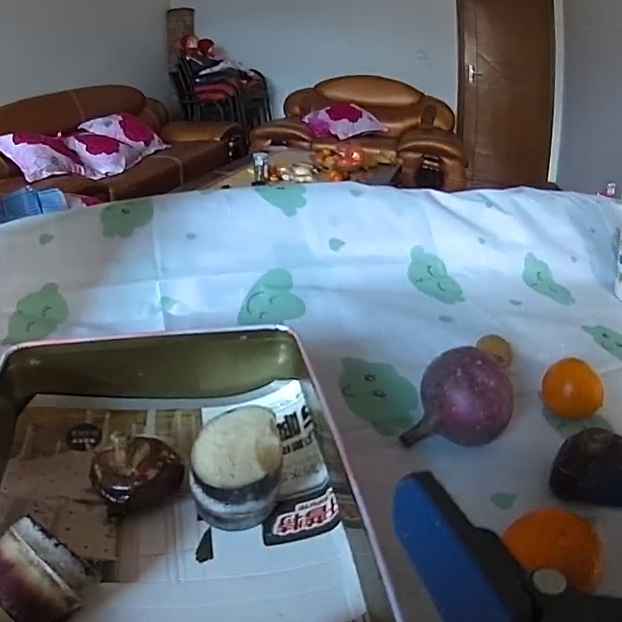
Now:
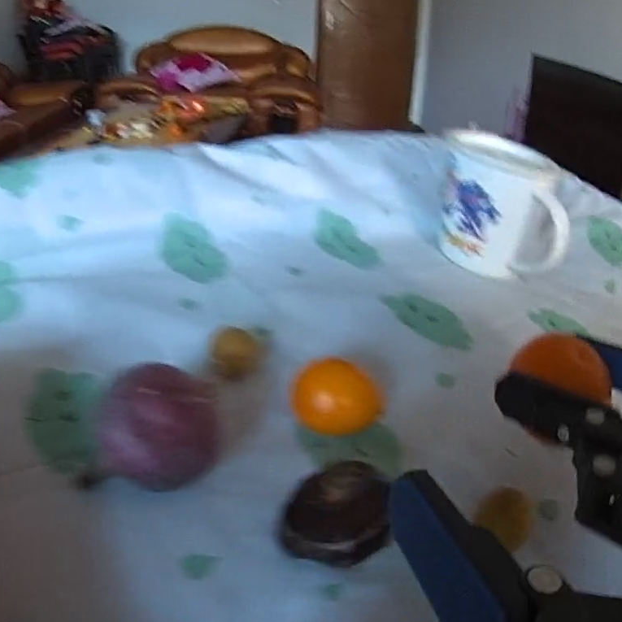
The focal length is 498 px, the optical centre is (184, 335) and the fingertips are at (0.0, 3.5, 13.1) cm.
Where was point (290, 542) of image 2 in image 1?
[559, 488]
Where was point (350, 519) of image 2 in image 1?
[607, 461]
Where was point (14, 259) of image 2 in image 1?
[291, 269]
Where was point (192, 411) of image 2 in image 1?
[506, 381]
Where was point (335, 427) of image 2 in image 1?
[573, 412]
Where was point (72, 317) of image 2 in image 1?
[354, 320]
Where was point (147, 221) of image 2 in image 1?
[398, 249]
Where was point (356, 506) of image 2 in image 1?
[610, 452]
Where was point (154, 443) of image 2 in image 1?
[486, 400]
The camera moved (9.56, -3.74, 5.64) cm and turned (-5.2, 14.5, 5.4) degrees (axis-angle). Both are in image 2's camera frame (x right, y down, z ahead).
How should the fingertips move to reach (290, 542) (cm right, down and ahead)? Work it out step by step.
Match in image 1: (559, 488)
Lens distortion: too large to triangulate
Estimated depth ≈ 16.2 cm
Right of the camera ≈ 3.7 cm
Down from the camera ≈ 7.3 cm
Offset = (right, down, depth) - fingertips = (3.7, 7.3, 16.2) - (0.0, 3.5, 13.1) = (3.7, 3.8, 3.1) cm
Would closing now pinch that exact spot? no
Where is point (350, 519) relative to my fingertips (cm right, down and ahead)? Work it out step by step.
Match in image 1: (607, 461)
Lens distortion: too large to triangulate
Estimated depth ≈ 15.1 cm
Right of the camera ≈ 5.5 cm
Down from the camera ≈ 6.1 cm
Offset = (right, down, depth) - fingertips = (5.5, 6.1, 15.1) - (0.0, 3.5, 13.1) = (5.5, 2.6, 2.0) cm
Would closing now pinch that exact spot? no
